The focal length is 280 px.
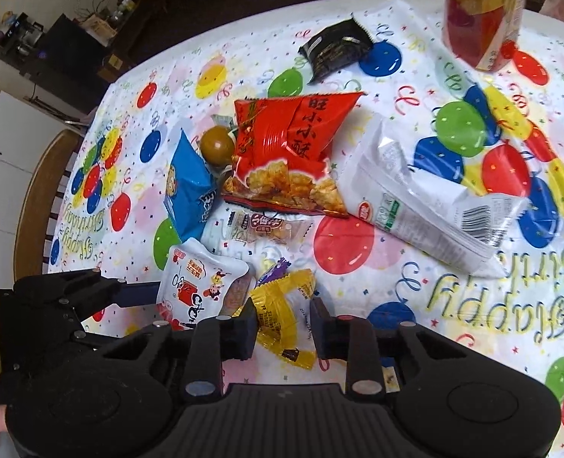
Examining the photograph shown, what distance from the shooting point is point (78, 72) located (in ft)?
4.746

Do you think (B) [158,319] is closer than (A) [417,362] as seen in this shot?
No

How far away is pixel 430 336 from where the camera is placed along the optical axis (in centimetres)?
7.6

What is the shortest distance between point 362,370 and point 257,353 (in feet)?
0.513

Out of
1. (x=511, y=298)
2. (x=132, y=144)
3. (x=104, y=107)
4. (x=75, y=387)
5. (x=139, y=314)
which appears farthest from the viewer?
(x=104, y=107)

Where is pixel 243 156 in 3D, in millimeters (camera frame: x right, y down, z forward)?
(-27, -52, 196)

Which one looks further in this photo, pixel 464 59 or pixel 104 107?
pixel 104 107

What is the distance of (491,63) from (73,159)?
78.1cm

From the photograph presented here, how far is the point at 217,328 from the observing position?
0.280 feet

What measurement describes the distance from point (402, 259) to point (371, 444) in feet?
0.513

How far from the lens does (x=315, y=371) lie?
0.599 feet

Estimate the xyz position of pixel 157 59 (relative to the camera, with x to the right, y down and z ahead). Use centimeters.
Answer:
(-20.8, -28.4, 38.0)

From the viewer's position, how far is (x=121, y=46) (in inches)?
68.79

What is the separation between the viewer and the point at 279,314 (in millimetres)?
134

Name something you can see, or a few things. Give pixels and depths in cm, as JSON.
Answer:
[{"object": "yellow candy wrapper", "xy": [283, 318], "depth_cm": 13.5}]

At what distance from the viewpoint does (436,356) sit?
0.231 feet

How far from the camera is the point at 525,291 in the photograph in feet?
0.449

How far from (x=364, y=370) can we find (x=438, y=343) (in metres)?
0.029
